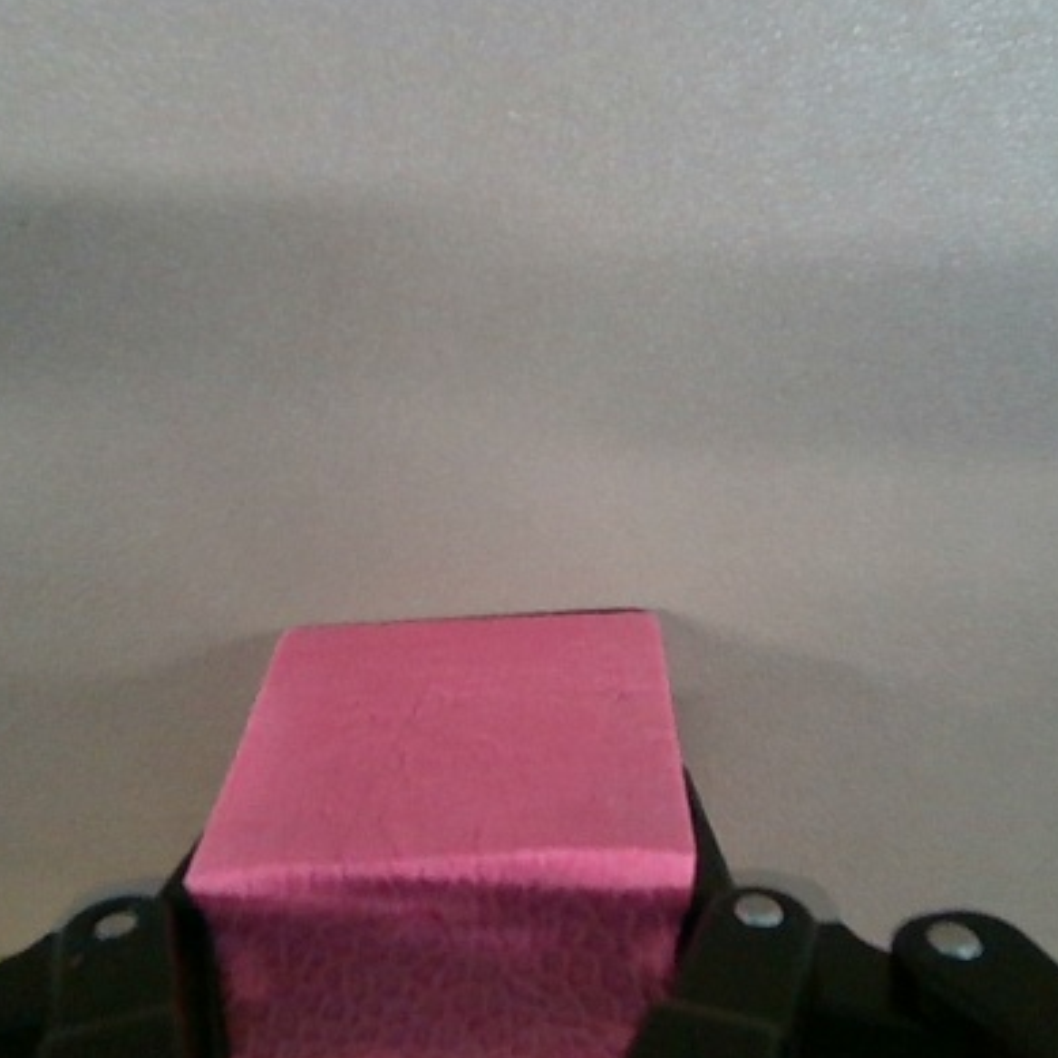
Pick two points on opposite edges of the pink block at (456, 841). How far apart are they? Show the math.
Physical size ≈ 5.4 cm
Opposite edges: (202, 841), (692, 841)
Size in pixels = 692 − 202 = 490 px
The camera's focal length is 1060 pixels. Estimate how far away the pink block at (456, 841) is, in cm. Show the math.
Distance = focal length × physical size ÷ size in pixels = 1060 × 5.4 ÷ 490 = 11.7 cm
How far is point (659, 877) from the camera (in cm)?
11.2
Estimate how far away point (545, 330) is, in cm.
15.8
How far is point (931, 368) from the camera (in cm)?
16.1
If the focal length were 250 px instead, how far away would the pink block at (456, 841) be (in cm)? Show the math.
Distance = focal length × physical size ÷ size in pixels = 250 × 5.4 ÷ 490 = 2.8 cm
